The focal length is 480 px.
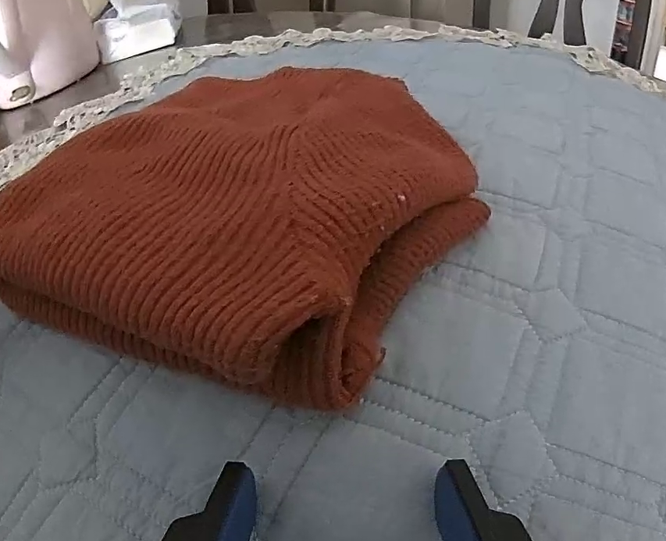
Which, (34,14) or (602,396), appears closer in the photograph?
(602,396)

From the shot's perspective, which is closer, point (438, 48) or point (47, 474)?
point (47, 474)

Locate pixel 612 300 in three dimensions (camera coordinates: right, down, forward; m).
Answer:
(0.108, 0.008, 0.164)

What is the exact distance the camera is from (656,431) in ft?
0.396

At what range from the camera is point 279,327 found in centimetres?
11.1

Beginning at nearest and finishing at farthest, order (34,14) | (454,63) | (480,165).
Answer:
(480,165)
(454,63)
(34,14)

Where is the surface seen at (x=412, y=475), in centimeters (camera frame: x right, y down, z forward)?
(2.1, 5.4, 11.9)

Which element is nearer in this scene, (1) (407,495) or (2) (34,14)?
(1) (407,495)

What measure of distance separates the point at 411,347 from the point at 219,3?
87.5 centimetres

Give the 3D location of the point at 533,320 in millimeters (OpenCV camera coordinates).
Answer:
(70, 16, 157)

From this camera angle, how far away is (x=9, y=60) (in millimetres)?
402

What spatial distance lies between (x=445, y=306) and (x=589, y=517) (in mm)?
86

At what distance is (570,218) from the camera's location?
20.3 centimetres

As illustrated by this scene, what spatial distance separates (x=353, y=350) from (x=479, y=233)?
0.291ft

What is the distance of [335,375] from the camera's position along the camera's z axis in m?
0.123

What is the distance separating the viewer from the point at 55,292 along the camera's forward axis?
0.141 meters

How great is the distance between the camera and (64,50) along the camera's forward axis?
0.451 meters

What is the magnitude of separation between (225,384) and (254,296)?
0.041 meters

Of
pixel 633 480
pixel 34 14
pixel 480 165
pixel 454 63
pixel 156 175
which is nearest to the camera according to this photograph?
pixel 633 480

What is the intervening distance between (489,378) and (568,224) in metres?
0.099

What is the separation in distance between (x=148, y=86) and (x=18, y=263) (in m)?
0.299

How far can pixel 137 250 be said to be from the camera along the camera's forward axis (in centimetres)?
13.6

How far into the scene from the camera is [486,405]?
0.438ft
